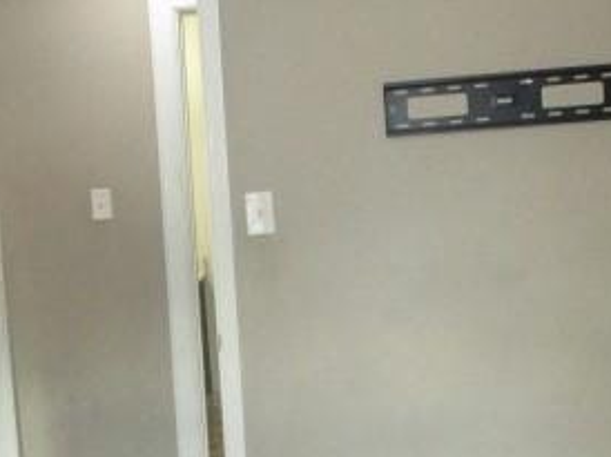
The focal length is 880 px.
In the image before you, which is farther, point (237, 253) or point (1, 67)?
point (1, 67)

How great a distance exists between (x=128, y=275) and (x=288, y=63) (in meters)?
1.36

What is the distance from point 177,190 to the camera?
343 centimetres

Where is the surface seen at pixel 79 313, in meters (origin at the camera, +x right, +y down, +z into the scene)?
(-0.92, 0.34, 3.48)

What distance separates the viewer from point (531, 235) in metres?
2.49

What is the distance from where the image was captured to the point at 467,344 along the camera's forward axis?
2.51 m

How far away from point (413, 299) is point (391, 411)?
0.33 meters

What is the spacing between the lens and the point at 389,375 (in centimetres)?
252

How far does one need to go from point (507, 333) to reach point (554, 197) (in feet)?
1.29

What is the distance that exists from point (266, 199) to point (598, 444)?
3.78 ft

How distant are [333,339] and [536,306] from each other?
0.56 m

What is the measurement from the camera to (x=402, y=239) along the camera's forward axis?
2494 millimetres

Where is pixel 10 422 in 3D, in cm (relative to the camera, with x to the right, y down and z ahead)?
(-122, 80, 349)

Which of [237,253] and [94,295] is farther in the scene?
[94,295]

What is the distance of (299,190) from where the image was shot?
2.49m

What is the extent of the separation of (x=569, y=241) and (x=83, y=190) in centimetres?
187

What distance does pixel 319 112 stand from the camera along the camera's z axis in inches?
97.4

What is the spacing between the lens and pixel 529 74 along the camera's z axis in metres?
2.45

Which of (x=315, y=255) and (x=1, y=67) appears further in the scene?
(x=1, y=67)

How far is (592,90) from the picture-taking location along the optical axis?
2457 mm

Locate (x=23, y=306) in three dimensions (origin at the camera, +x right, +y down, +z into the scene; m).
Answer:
(-1.15, 0.32, 3.49)
